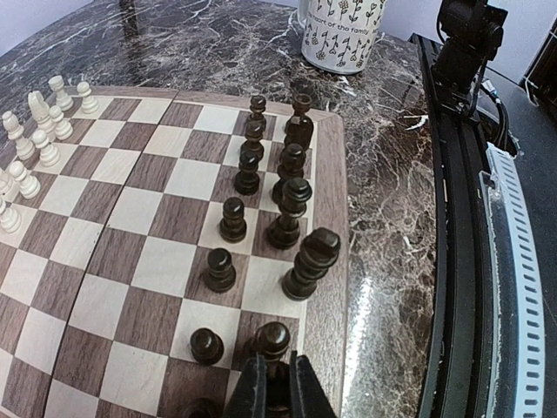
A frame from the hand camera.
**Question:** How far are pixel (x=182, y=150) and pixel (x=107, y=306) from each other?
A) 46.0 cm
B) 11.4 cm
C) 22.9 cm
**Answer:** B)

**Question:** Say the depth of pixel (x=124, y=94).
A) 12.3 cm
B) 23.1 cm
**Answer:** B)

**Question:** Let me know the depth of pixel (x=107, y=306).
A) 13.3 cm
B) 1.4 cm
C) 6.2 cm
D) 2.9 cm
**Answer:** A)

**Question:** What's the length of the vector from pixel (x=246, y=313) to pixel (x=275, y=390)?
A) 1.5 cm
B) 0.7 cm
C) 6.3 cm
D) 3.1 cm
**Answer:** C)

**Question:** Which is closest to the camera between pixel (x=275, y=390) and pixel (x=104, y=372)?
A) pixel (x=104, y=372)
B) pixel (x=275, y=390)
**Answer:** B)

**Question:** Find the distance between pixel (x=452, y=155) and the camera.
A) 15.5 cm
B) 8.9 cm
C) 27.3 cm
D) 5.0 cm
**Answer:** C)

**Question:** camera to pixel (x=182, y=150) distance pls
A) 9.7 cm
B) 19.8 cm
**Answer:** B)

